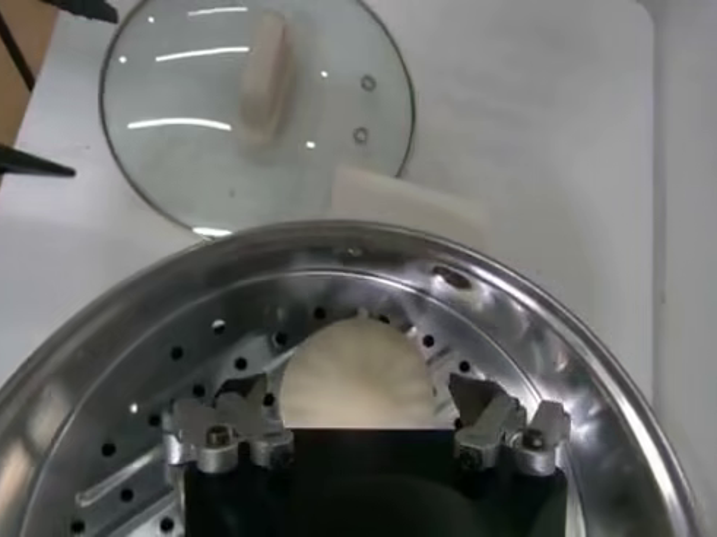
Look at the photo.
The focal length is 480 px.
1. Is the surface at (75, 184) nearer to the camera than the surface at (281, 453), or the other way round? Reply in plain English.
The surface at (281, 453), I think.
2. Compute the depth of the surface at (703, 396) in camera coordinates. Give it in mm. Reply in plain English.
Somewhere near 412 mm.
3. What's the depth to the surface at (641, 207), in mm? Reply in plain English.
That's 489 mm.
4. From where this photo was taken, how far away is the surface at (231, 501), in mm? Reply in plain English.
Somewhere near 126 mm.
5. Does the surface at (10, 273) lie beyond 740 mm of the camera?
no
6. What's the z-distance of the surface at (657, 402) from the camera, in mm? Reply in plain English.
449 mm.
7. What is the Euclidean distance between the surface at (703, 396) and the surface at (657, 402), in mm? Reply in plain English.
That's roughly 43 mm.
